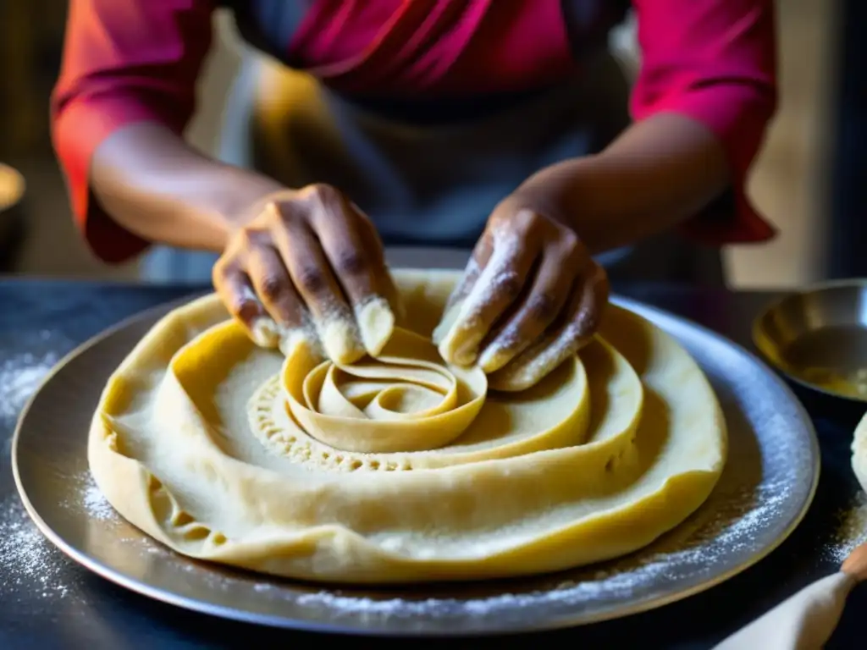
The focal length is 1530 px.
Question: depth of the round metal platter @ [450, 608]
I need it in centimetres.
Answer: 72.6 cm

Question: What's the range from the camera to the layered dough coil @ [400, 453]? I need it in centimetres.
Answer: 82.3 cm

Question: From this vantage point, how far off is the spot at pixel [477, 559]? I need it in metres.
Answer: 0.737 m

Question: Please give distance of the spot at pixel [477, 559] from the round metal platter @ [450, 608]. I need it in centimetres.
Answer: 2.8 cm

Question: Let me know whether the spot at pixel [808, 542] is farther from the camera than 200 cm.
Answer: no

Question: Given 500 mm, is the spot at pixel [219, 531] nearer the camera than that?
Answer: no

